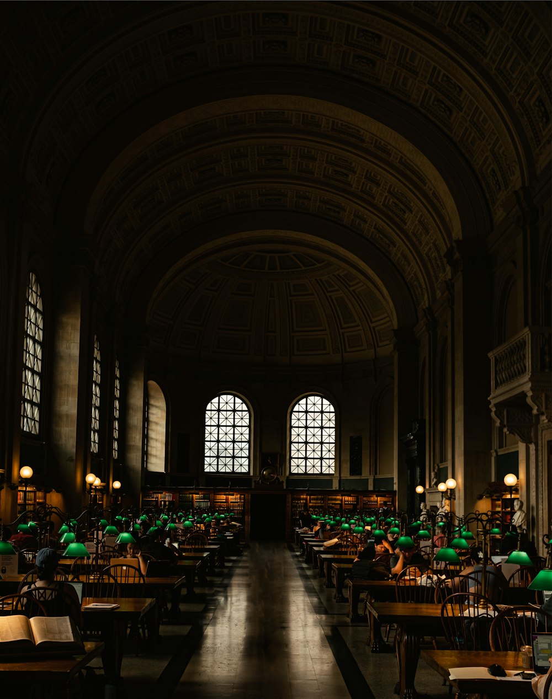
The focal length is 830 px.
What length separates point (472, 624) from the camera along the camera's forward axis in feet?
26.8

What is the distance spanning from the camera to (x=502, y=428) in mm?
20922

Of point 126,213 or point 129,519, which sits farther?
point 126,213

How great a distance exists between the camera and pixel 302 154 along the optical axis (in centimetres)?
3194

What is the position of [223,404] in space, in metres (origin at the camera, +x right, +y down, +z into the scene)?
(-2.86, 2.96, 45.09)

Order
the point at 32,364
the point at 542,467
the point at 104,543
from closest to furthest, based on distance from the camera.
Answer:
the point at 104,543 < the point at 542,467 < the point at 32,364

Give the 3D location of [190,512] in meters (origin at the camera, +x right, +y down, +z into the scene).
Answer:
(-3.54, 6.79, 34.59)

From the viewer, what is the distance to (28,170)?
2152 cm

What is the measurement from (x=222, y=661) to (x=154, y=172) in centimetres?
2172

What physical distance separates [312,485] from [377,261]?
45.0 feet

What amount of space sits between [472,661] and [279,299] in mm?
38093

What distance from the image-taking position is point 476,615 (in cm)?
801

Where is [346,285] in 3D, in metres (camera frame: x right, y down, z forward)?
(3.60, -3.25, 42.28)

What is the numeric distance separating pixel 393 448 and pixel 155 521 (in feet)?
59.2

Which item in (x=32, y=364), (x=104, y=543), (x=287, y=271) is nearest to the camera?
(x=104, y=543)

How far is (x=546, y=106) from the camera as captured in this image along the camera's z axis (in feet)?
64.9

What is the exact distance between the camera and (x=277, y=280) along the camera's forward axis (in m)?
43.5

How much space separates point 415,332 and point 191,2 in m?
18.4

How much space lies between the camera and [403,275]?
118 ft

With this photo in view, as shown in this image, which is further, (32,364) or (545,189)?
(32,364)

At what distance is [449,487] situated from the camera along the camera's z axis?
25.0m

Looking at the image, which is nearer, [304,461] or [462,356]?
[462,356]

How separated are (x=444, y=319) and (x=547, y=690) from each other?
85.3 ft
